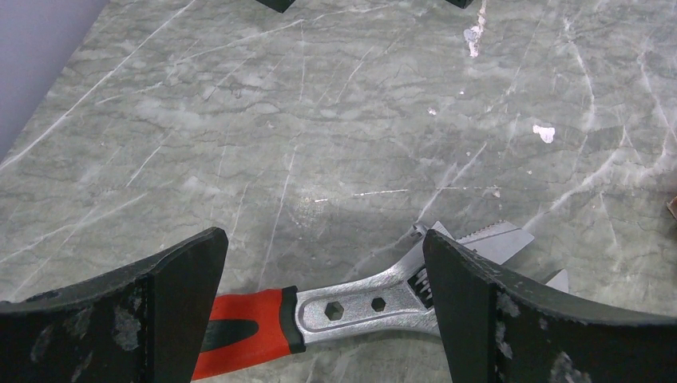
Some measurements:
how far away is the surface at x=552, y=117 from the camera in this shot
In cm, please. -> 19.7 centimetres.
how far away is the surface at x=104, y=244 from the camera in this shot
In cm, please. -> 19.3 centimetres.
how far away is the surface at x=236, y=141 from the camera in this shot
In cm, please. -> 21.0 centimetres.
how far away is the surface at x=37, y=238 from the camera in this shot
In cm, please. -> 19.8 centimetres.
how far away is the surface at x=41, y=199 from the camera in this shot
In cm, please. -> 20.7 centimetres.
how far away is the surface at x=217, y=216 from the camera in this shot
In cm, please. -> 19.3 centimetres.
